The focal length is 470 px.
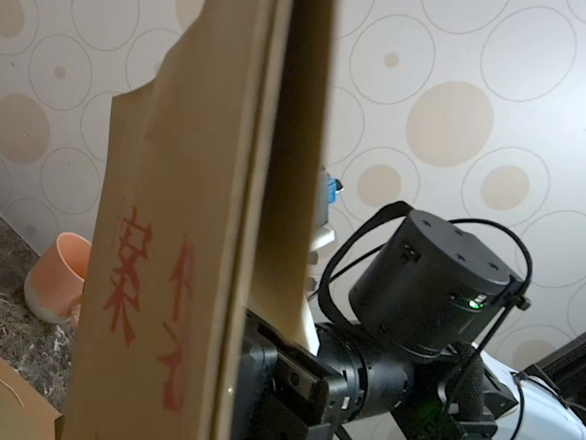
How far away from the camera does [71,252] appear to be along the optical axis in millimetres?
592

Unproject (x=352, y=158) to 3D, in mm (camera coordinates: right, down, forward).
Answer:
(75, -81, 715)

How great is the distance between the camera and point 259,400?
0.735ft

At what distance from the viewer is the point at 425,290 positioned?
26.5 cm

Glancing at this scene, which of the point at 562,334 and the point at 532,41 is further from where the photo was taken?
the point at 562,334

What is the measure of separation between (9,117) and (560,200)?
31.91 inches

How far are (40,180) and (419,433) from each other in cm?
64.8

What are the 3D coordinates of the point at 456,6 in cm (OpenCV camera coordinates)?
(19.4, -25.2, 67.6)

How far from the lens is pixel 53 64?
0.66 meters

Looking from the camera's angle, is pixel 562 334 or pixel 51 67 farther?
pixel 562 334

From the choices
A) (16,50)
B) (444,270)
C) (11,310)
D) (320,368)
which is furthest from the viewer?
(16,50)

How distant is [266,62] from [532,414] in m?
0.47

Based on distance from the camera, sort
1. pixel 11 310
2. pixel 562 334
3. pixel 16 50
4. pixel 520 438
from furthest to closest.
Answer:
pixel 562 334
pixel 16 50
pixel 11 310
pixel 520 438

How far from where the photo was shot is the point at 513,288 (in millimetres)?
285

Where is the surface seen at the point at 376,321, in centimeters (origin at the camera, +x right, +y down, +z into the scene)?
(4.3, 5.4, 28.0)

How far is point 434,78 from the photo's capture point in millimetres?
696

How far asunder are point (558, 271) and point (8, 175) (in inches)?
33.00

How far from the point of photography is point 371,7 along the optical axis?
670mm

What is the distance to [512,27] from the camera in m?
0.69

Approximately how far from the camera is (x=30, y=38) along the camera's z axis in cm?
64.8

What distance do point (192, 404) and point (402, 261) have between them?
0.21 meters

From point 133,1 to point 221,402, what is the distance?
0.69 m
